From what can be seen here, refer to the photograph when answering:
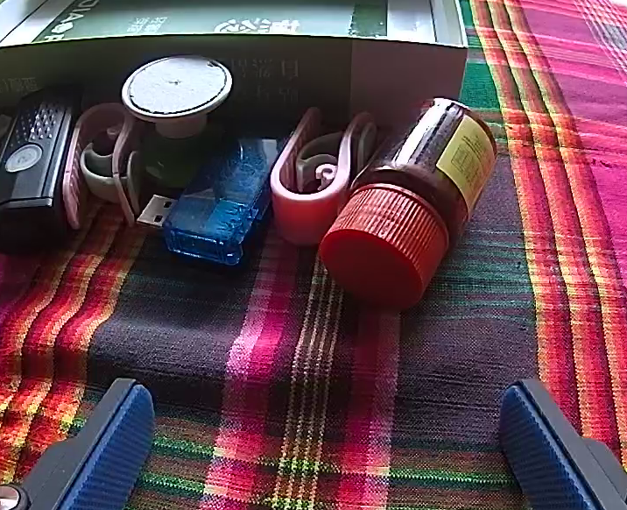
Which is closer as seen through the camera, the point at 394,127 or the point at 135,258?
the point at 135,258

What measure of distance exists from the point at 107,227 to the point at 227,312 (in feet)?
0.17

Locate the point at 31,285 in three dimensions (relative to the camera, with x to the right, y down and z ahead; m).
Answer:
(-0.085, 0.009, 0.146)

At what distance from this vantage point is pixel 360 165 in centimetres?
15.8

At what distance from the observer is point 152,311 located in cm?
14.0

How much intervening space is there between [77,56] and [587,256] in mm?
187

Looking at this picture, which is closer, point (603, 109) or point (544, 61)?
point (603, 109)

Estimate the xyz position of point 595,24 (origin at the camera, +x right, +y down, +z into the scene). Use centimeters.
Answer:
(16.2, -13.2, 25.9)

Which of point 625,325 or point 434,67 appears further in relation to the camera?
point 434,67

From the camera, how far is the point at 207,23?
0.806 ft

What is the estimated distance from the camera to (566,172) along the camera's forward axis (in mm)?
173

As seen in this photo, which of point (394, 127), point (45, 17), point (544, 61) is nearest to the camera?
point (394, 127)

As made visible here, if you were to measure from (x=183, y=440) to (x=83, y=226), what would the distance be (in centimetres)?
8.1

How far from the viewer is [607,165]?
17.6 centimetres

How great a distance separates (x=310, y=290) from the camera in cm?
14.5

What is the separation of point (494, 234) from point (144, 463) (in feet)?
0.38

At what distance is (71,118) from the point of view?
168 millimetres

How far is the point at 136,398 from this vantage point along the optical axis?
0.11 meters

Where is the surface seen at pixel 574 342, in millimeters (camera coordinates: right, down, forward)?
(69, 23, 130)

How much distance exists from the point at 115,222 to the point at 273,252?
0.176 feet

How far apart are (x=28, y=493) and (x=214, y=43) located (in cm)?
14.5

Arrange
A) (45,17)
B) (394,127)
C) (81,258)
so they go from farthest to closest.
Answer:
(45,17)
(394,127)
(81,258)

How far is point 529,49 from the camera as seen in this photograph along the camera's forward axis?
0.760 ft
